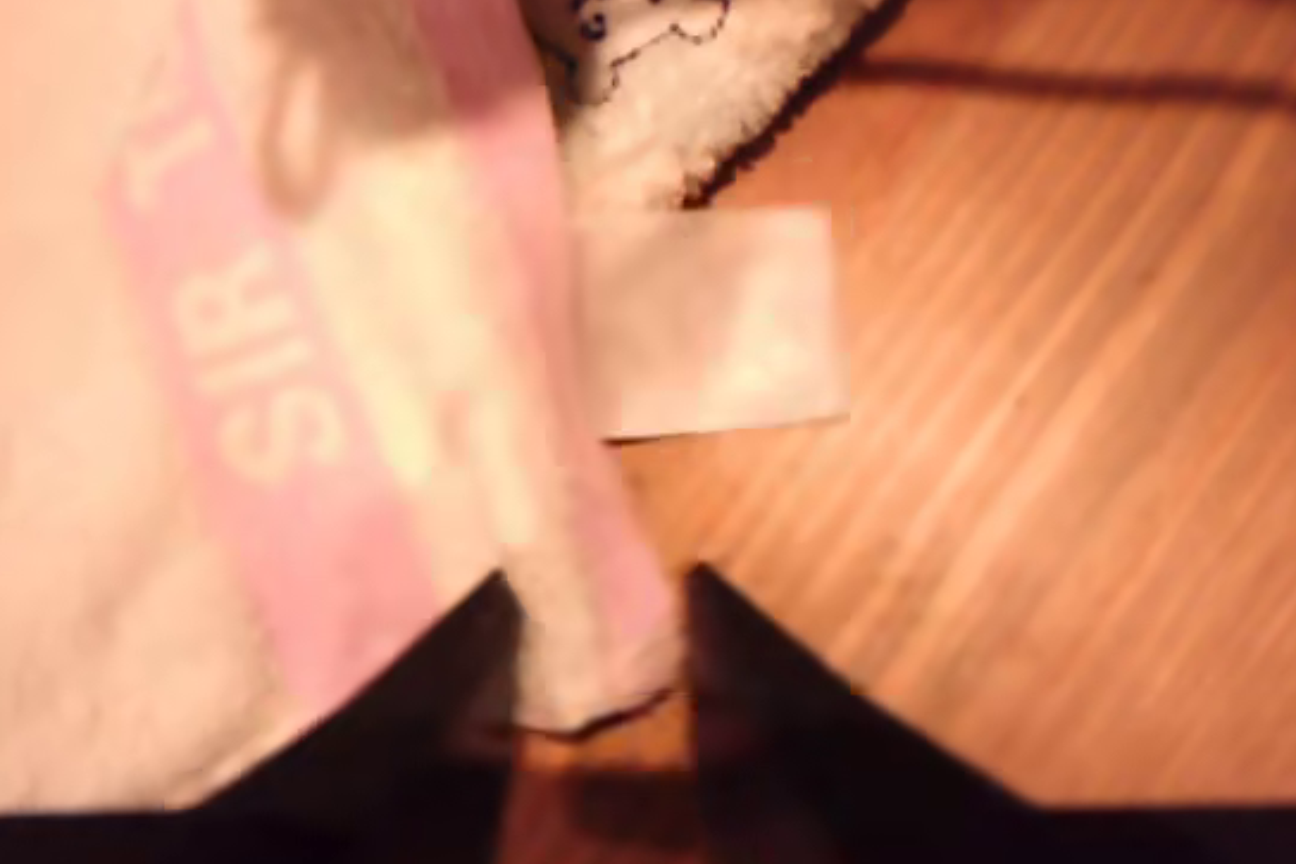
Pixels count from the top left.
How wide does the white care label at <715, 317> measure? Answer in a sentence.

The width across the white care label at <715, 317> works out to 0.03 m.

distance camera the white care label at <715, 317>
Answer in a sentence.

From the lens, the white care label at <715, 317> is about 0.14 m away.

